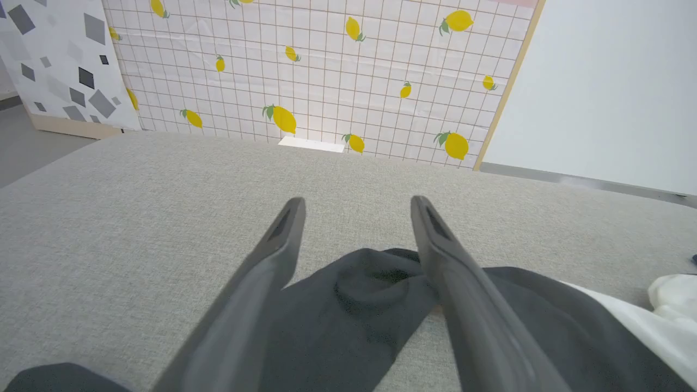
Q1. Find the lemon-print grid panel. Give the pixel, then the depth in cm.
A1. [326, 66], 78 cm

Q2. dist point [46, 109] to point [215, 128]? Roughly is fine. Answer in a sentence.
A2. The distance from point [46, 109] to point [215, 128] is 72 cm.

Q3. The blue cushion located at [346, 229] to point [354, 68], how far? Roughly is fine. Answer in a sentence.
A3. I can't see the blue cushion here.

Q4. From the camera, how far is point [344, 111]? Roughly is fine. Answer in a sentence.
A4. Looking through the camera, point [344, 111] is about 85 cm away.

